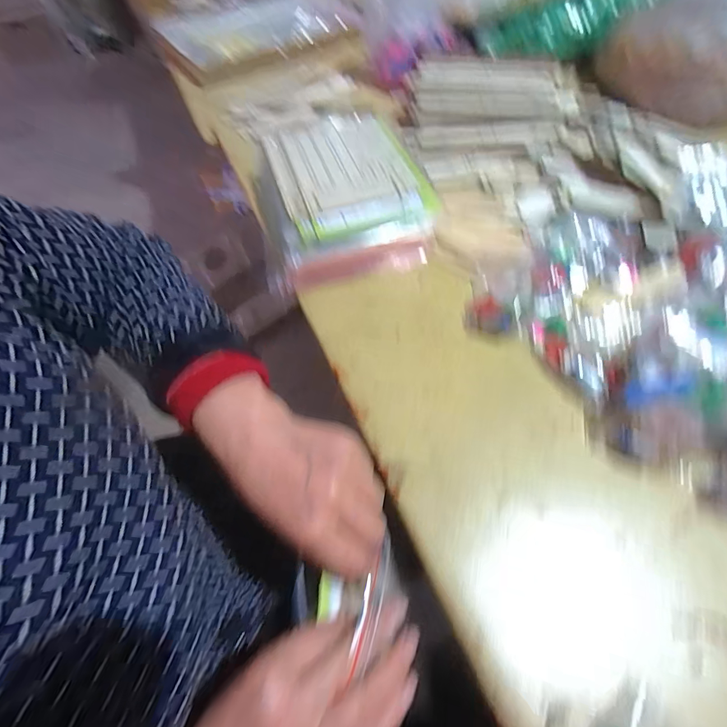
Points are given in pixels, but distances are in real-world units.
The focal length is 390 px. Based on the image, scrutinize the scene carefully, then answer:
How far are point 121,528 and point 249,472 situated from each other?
0.247 ft

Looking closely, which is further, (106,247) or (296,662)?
(106,247)

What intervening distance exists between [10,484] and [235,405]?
12.2 centimetres

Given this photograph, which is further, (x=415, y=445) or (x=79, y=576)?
(x=415, y=445)

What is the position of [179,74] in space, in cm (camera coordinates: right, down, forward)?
(-35.8, -56.3, 76.7)

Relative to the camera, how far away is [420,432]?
1.112 feet

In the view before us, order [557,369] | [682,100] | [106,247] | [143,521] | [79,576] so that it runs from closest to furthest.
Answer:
[79,576] < [143,521] < [106,247] < [557,369] < [682,100]

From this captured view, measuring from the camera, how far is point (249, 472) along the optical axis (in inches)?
10.48

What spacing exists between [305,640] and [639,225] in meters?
0.487

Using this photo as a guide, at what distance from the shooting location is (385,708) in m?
0.231

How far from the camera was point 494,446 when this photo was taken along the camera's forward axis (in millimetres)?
331

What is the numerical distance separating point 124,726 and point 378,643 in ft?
0.444

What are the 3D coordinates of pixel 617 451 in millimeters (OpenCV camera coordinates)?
(205, 71, 314)

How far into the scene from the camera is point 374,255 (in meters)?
0.424

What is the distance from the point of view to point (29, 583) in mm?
178

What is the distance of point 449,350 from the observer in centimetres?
38.4

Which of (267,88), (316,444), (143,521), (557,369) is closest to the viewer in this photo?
(143,521)

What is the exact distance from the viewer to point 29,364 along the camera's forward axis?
20.4cm

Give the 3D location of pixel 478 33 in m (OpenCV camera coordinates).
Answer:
(0.180, -0.512, 0.601)

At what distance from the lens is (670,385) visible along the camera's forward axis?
29.9cm

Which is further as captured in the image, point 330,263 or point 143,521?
point 330,263

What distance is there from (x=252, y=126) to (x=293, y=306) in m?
0.745
